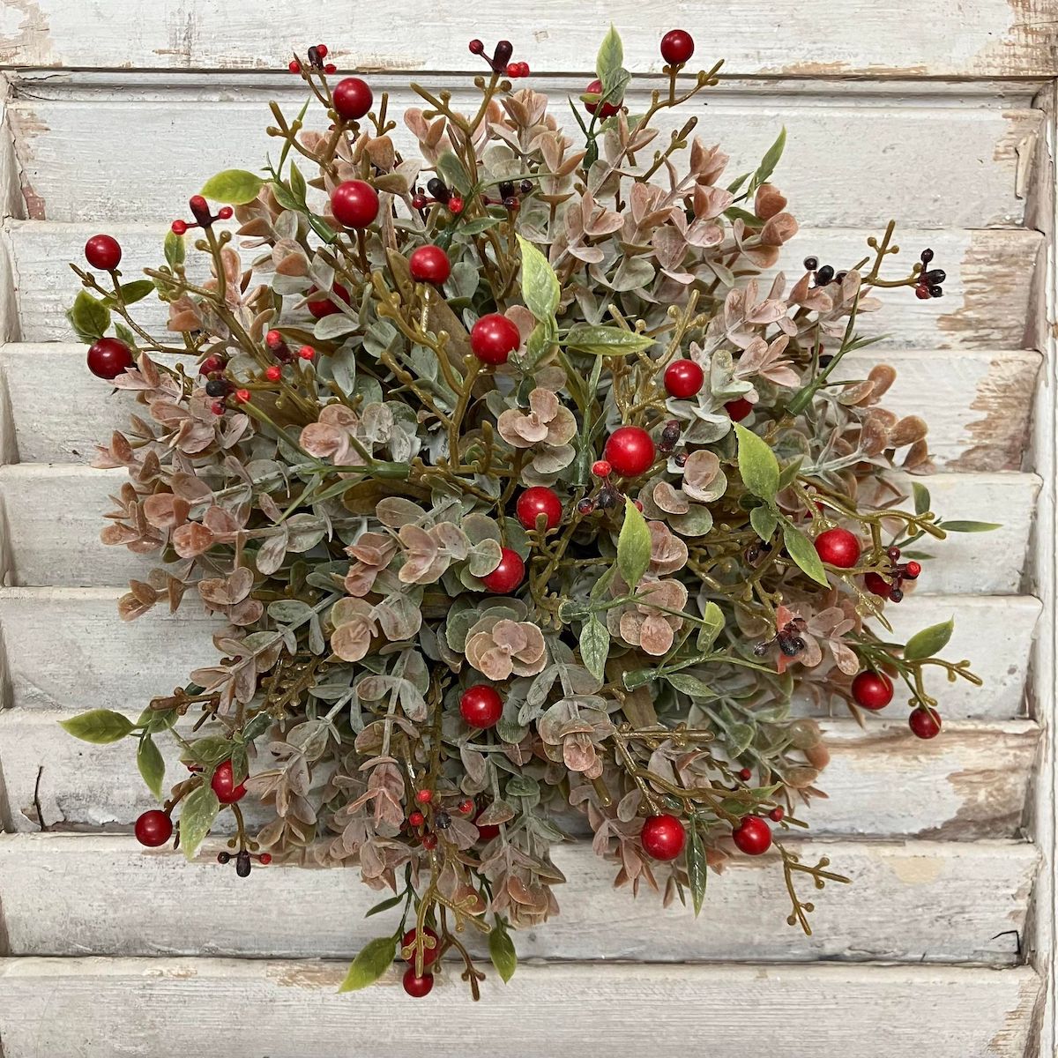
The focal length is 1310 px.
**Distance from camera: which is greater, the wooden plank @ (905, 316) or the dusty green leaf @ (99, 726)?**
wooden plank

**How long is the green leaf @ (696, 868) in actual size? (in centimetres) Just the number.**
2.8

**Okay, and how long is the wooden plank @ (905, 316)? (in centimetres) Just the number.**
33.5

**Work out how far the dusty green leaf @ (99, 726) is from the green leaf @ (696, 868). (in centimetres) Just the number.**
17.5

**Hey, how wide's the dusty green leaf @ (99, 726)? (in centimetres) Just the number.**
1.0

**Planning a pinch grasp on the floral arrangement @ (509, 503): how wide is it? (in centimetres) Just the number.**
26.1

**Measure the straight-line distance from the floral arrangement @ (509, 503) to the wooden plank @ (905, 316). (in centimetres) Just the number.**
15.8

